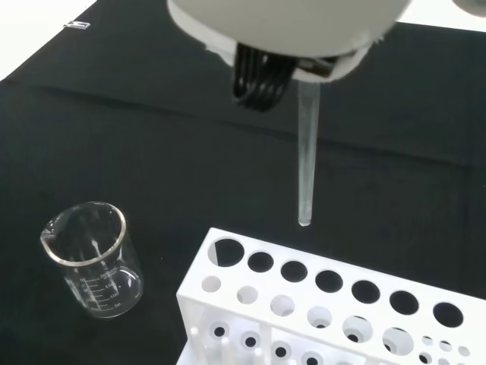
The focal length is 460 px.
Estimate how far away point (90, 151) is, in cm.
62.6
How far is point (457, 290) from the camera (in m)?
0.463
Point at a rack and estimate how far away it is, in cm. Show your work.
Location: (319, 300)
Opposite edges: (176, 296), (470, 296)
Apparent size = 470 - 176 = 294 px
Real size ≈ 22.7 cm
Depth = focal length × real size / apparent size = 460 × 22.7 / 294 = 35.5 cm
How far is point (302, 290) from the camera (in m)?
0.368
